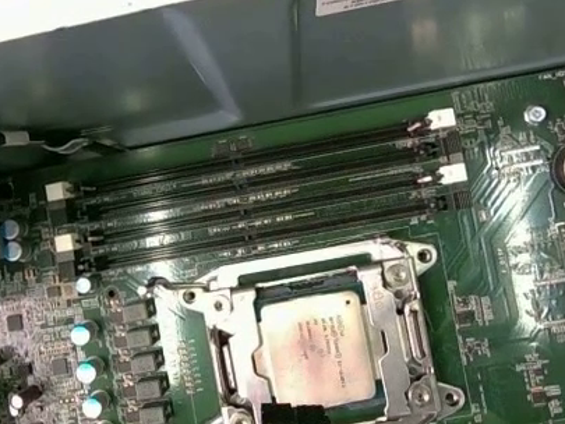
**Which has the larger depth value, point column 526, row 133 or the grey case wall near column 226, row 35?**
It's point column 526, row 133.

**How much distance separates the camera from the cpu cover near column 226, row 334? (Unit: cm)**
It's about 21.9 centimeters away.

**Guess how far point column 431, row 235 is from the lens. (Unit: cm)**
About 22.0 centimeters.

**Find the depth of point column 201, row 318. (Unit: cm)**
Somewhere near 22.2 centimeters.

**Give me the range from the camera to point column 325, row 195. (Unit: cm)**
Estimated at 22.0 centimeters.

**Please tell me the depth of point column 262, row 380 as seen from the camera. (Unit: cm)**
That's 21.4 centimeters.

